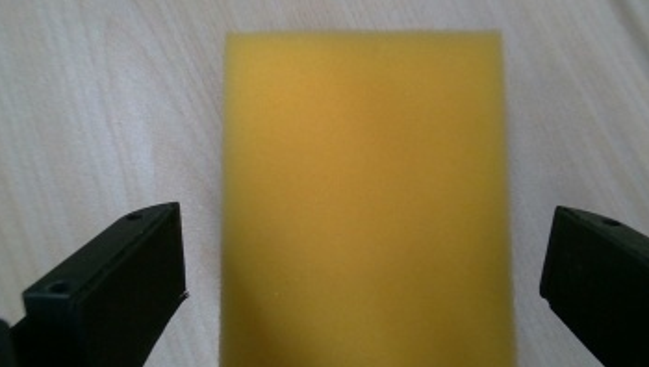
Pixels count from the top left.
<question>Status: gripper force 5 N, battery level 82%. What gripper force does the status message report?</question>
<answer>The reported gripper force is 5 N.</answer>
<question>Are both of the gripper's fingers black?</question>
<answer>Yes, both are black.</answer>
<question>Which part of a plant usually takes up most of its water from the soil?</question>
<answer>The roots usually take up most of a plant's water.</answer>
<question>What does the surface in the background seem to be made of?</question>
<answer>Wood or wood-look laminate</answer>
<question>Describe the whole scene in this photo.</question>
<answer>A yellow, foam-like rectangular block lies on a pale surface with a wood grain. Two black gripper fingers come in from the left and right edges, one on each side of the block.</answer>
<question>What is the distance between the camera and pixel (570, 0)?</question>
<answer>~13.1 centimeters</answer>
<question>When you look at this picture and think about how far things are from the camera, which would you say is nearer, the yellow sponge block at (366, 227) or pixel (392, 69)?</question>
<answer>the yellow sponge block at (366, 227)</answer>
